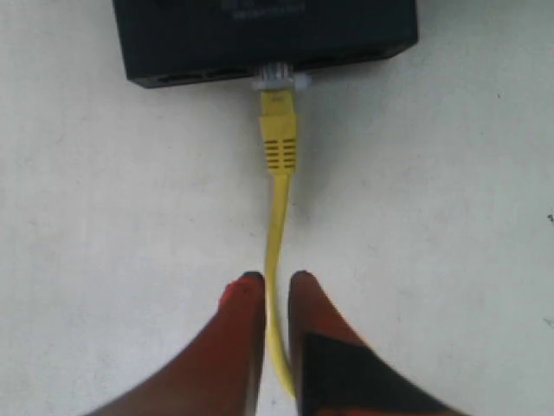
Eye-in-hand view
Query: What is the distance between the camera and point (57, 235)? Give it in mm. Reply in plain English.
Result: The z-distance from the camera to point (57, 235) is 145 millimetres.
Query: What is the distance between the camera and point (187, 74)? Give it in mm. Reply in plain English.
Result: The z-distance from the camera to point (187, 74) is 119 millimetres.
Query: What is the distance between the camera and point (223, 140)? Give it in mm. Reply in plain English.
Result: The z-distance from the camera to point (223, 140) is 145 millimetres.
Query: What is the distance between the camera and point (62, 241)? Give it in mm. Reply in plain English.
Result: The z-distance from the camera to point (62, 241) is 145 millimetres.
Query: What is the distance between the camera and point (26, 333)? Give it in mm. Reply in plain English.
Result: The z-distance from the camera to point (26, 333) is 148 millimetres.
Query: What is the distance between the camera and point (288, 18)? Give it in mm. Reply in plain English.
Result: The z-distance from the camera to point (288, 18) is 115 millimetres.
